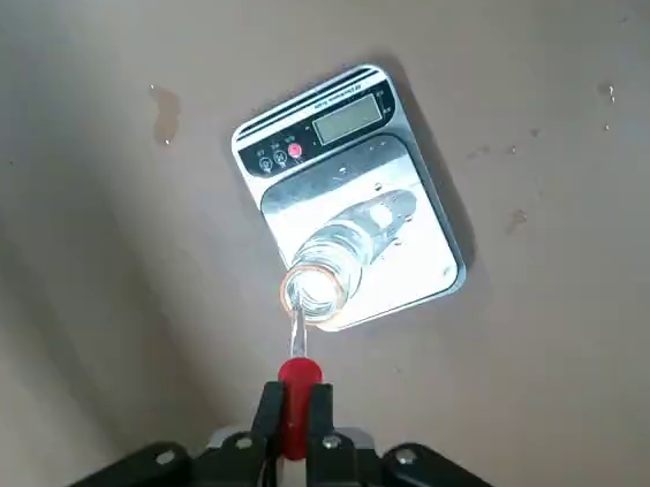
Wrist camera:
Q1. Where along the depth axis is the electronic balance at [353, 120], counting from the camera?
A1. 37 cm

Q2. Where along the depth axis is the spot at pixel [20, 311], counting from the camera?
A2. 52 cm

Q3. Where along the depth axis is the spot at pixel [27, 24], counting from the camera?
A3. 42 cm

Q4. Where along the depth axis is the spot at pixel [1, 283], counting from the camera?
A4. 51 cm

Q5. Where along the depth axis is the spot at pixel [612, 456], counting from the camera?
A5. 42 cm

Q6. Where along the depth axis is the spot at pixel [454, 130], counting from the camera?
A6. 37 cm

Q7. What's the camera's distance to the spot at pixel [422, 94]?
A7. 37 cm

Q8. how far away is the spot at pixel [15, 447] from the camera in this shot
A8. 58 cm

